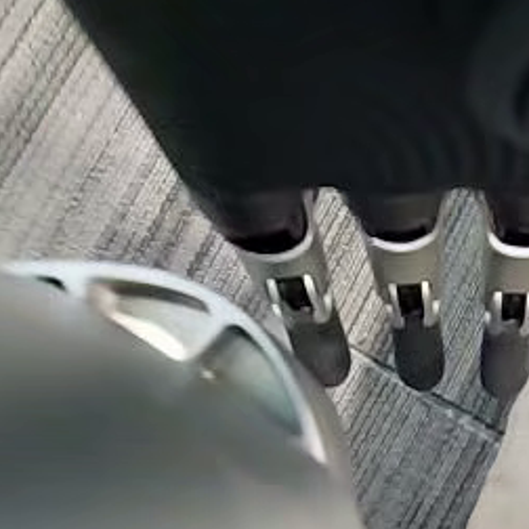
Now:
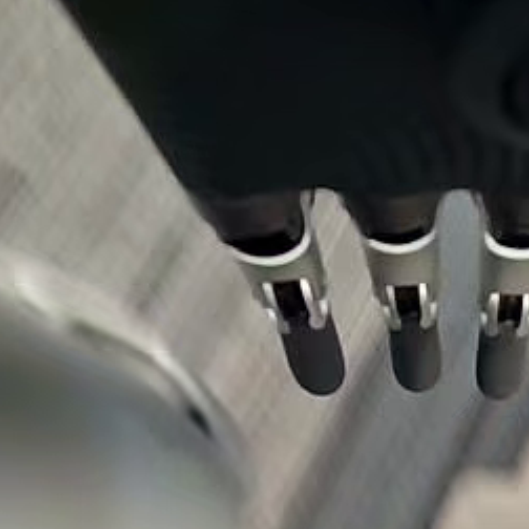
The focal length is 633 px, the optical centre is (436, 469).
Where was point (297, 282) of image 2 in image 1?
on the gripper
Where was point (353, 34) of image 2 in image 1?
on the gripper
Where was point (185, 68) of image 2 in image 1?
on the gripper
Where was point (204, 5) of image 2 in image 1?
on the gripper
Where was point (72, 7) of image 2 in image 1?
on the gripper
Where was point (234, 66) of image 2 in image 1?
on the gripper
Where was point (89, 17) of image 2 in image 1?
on the gripper
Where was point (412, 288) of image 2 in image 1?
on the gripper
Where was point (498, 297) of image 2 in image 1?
on the gripper
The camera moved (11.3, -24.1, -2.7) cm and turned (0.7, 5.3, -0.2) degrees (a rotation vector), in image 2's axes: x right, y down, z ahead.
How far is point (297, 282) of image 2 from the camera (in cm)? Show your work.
Match in image 1: it moves with the camera, so can't triangulate
Depth ≈ 14.9 cm
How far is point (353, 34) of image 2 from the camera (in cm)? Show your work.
Match in image 1: it moves with the camera, so can't triangulate
Depth ≈ 6.9 cm
